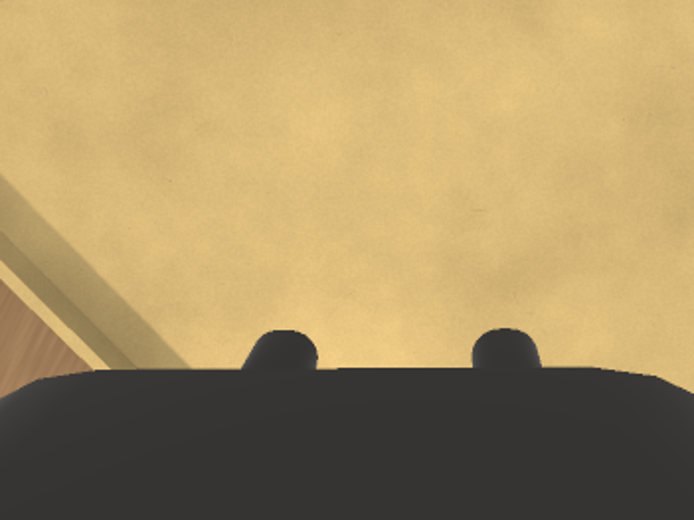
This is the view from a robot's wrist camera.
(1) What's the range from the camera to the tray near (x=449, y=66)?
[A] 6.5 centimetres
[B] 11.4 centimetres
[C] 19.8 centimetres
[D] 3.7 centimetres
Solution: [C]
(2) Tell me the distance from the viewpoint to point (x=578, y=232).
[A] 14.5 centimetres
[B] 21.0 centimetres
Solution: [B]
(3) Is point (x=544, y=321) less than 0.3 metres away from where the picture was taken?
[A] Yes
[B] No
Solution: [A]
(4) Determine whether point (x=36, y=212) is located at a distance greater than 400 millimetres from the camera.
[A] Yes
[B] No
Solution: [B]
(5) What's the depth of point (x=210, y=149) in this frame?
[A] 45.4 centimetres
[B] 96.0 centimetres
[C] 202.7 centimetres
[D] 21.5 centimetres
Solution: [D]
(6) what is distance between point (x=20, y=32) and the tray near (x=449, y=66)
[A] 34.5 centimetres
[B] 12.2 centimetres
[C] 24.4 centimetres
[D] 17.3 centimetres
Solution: [B]
